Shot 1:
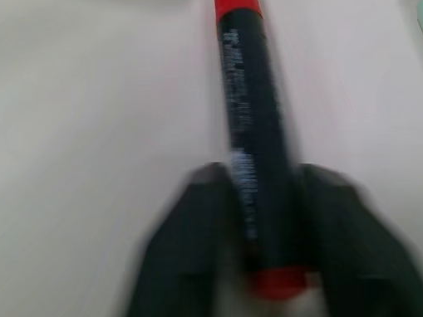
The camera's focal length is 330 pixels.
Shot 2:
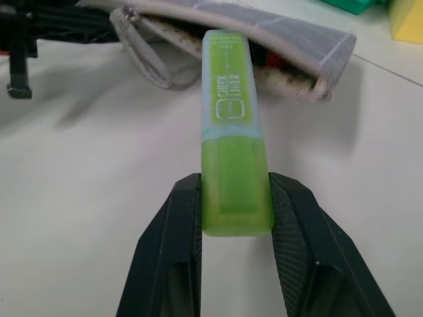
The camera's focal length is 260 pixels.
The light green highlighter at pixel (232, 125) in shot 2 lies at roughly 0.102 metres from the camera.
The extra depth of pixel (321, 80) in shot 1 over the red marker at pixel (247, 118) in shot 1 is 0.026 metres.
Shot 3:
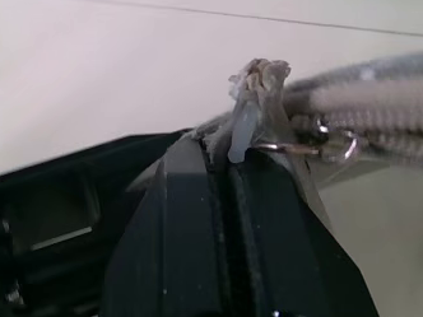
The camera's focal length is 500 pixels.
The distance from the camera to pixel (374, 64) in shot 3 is 0.076 metres.
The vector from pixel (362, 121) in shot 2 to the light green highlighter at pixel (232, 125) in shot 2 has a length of 0.162 metres.
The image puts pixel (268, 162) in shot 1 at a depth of 0.088 metres.
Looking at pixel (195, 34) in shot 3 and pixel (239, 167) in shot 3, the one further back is pixel (195, 34) in shot 3.
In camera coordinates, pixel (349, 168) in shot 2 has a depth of 0.183 metres.
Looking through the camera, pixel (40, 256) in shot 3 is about 0.105 metres away.
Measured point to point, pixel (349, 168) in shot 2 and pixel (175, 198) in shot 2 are 0.154 metres apart.
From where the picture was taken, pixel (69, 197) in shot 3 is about 0.114 metres away.
